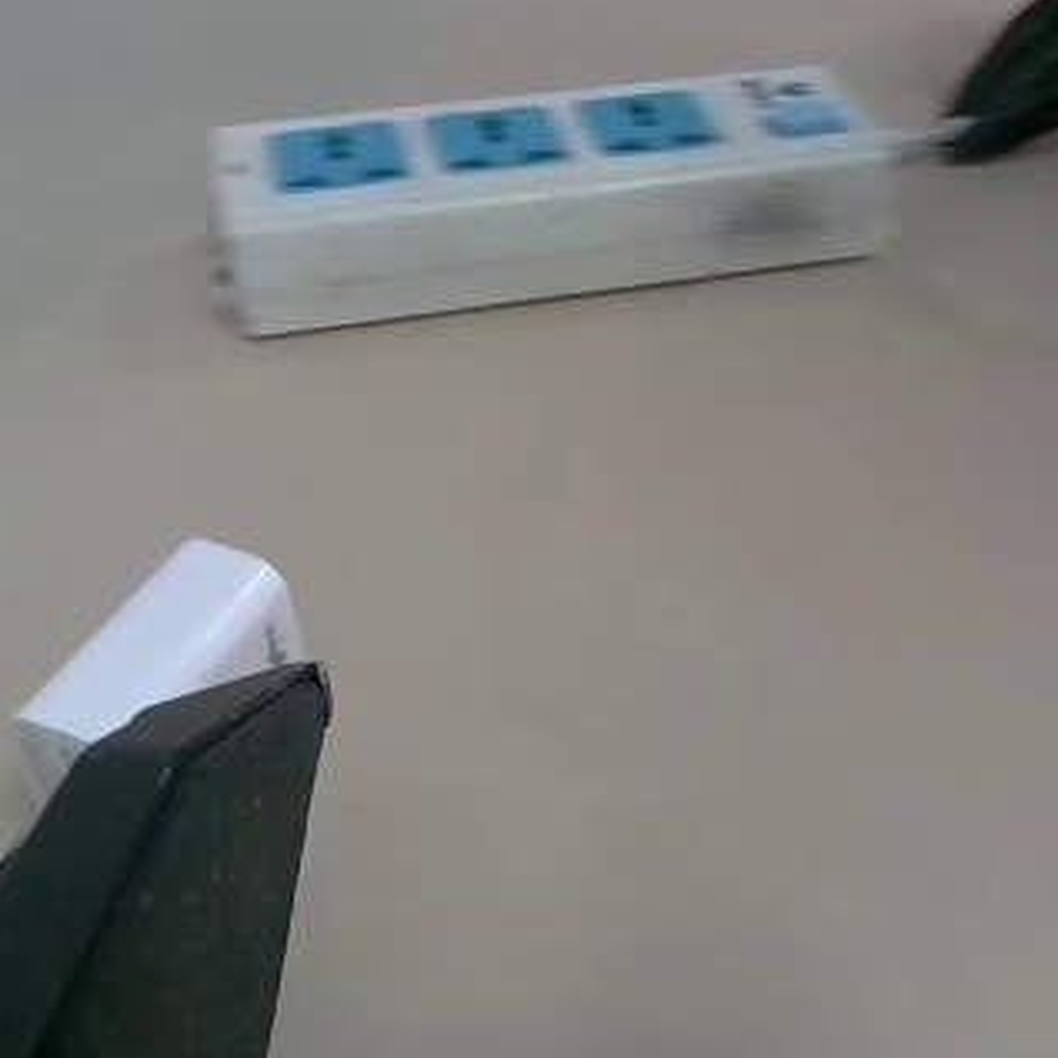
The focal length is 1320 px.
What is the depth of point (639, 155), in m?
0.337
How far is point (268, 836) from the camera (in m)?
0.089
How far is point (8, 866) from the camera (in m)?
0.067
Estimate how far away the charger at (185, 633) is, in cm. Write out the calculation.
Real size ≈ 4.6 cm
Opposite edges: (19, 726), (281, 580)
Size in pixels = √((281 - 19)² + (726 - 580)²) = 300 px
Depth = focal length × real size / size in pixels = 1320 × 4.6 / 300 = 20.2 cm
